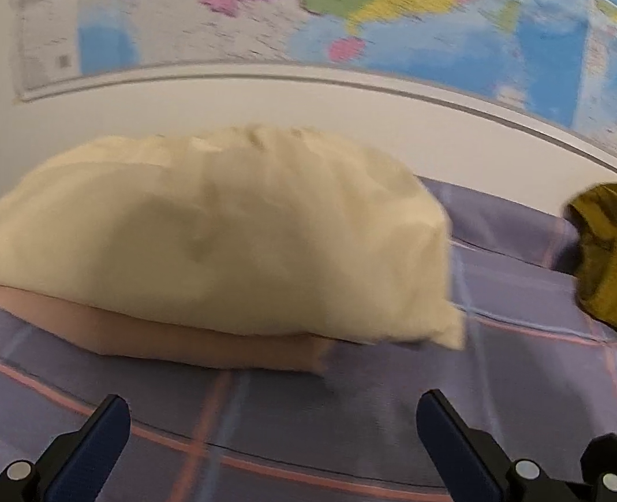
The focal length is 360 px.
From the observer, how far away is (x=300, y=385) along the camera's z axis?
0.630 feet

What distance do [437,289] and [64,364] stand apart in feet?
0.763

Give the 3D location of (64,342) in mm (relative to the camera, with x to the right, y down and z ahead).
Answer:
(-162, 57, 190)

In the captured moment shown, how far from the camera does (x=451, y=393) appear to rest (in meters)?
0.195

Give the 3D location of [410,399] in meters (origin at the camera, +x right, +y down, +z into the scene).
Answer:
(0.062, 0.085, 0.190)

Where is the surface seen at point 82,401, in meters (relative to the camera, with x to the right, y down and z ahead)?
(-0.129, 0.084, 0.160)

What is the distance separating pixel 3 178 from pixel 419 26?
710mm

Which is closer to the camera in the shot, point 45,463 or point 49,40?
point 45,463

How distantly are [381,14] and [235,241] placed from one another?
29.2 cm

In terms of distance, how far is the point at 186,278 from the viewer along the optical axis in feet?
0.567

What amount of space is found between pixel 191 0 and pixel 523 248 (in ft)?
1.563

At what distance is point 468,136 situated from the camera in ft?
1.159

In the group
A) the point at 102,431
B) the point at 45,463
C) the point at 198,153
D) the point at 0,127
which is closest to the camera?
the point at 45,463

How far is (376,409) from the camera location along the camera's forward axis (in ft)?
0.599

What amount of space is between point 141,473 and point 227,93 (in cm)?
37.8

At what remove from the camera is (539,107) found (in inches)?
12.31

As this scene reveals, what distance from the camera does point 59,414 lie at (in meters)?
0.149

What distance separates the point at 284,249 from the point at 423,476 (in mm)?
140

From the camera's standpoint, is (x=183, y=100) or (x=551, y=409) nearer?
(x=551, y=409)

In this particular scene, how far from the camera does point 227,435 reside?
16.1 centimetres

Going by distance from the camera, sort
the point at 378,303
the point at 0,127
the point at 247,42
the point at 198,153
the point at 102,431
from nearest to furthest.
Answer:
the point at 102,431 → the point at 378,303 → the point at 198,153 → the point at 247,42 → the point at 0,127

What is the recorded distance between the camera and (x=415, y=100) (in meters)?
0.346

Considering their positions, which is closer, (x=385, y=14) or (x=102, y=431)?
(x=102, y=431)
